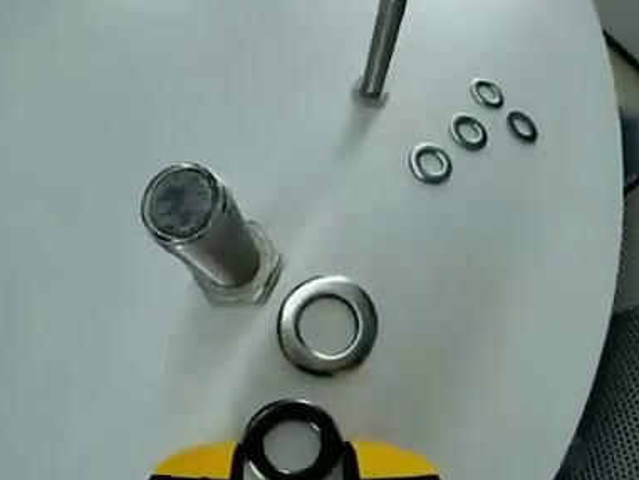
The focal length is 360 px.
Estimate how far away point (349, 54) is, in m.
0.151
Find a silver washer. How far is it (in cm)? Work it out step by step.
Location: (334, 287)
Edge pixels: (278, 339), (375, 311)
Size in the image = sqrt((375 - 278)^2 + (339 - 311)^2) = 101 px
Real size: about 3.8 cm
Distance from the camera = focal length * real size / size in the image = 360 * 3.8 / 101 = 13.5 cm
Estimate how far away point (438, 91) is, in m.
0.146
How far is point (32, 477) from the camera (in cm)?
12.6
